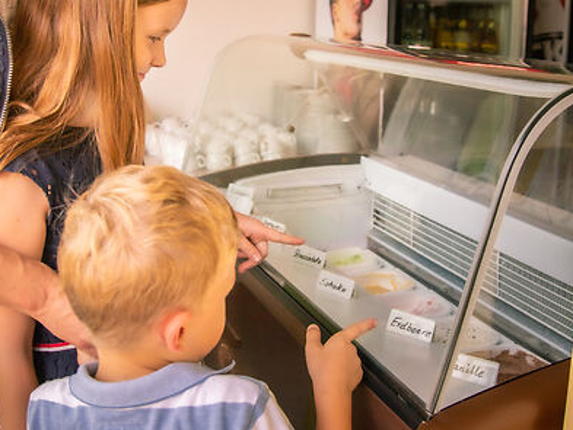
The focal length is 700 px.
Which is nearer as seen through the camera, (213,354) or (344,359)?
(344,359)

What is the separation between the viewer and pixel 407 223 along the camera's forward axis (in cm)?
179

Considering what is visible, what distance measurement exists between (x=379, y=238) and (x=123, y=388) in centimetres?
104

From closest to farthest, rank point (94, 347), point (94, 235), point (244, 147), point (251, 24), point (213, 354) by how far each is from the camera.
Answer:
point (94, 235) < point (94, 347) < point (213, 354) < point (244, 147) < point (251, 24)

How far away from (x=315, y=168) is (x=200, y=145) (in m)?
0.47

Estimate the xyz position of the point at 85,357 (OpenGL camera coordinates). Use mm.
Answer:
(-326, -230, -1165)

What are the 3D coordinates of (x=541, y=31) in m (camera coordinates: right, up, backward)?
(1.88, 1.35, -5.08)

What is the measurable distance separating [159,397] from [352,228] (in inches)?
41.8

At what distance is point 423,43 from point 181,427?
3768 millimetres

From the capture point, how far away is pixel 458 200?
5.34 feet

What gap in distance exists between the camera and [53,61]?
1224mm

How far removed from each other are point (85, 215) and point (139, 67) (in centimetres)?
43

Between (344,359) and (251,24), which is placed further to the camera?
(251,24)

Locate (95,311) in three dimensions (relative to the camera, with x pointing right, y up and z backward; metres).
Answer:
(-0.26, -0.13, -0.97)

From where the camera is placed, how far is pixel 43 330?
4.20ft

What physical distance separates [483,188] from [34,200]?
3.34ft

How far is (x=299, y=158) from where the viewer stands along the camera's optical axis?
2149 mm

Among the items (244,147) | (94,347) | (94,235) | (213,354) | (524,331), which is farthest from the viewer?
(244,147)

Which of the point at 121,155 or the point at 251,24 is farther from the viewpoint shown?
the point at 251,24

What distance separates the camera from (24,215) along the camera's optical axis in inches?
45.0

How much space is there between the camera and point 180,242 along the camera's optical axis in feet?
3.11

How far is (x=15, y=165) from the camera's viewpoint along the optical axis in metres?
1.14

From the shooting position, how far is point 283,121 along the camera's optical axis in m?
2.32
